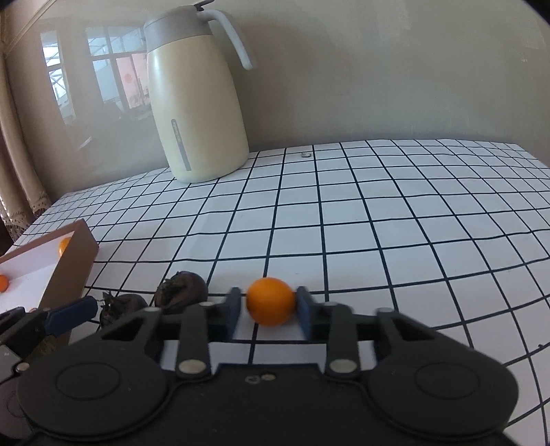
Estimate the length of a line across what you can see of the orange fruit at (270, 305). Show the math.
Real span ≈ 2.7 cm
Opposite edges: (270, 277), (270, 326)
Span in pixels = 326 − 277 = 49 px
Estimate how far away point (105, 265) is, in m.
0.244
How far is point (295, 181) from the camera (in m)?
0.313
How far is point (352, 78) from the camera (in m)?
0.348
